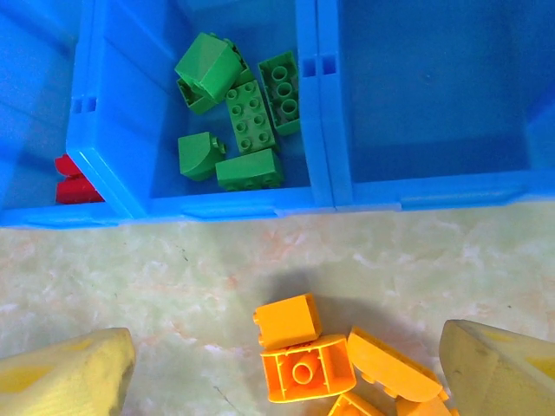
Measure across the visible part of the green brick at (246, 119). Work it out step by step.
Physical size ≈ 3.1 cm
Endpoints: (232, 124), (267, 114)
Size in pixels = sqrt((267 - 232)^2 + (124 - 114)^2) = 36 px
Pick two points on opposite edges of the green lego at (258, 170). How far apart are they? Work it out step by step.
Physical size ≈ 5.2 cm
Endpoints: (218, 181), (281, 165)
Size in pixels = sqrt((281 - 218)^2 + (181 - 165)^2) = 65 px
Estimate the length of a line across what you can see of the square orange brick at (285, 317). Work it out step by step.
Physical size ≈ 3.1 cm
Endpoints: (282, 301), (292, 344)
Size in pixels = sqrt((292 - 282)^2 + (344 - 301)^2) = 44 px
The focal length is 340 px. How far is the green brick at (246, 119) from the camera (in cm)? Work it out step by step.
Distance = focal length * physical size / size in pixels = 340 * 3.1 / 36 = 29.3 cm
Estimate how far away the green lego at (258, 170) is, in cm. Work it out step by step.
Distance = focal length * physical size / size in pixels = 340 * 5.2 / 65 = 27.2 cm
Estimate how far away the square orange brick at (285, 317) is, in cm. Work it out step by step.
Distance = focal length * physical size / size in pixels = 340 * 3.1 / 44 = 24.0 cm
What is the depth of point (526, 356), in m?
0.07
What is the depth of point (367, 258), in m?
0.27
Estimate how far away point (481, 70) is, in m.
0.26
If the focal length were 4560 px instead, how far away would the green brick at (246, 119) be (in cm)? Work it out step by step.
Distance = focal length * physical size / size in pixels = 4560 * 3.1 / 36 = 392.7 cm
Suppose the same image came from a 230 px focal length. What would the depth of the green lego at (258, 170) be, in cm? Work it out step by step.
Distance = focal length * physical size / size in pixels = 230 * 5.2 / 65 = 18.4 cm
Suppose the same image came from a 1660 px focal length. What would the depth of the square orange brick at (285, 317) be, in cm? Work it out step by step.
Distance = focal length * physical size / size in pixels = 1660 * 3.1 / 44 = 117.0 cm
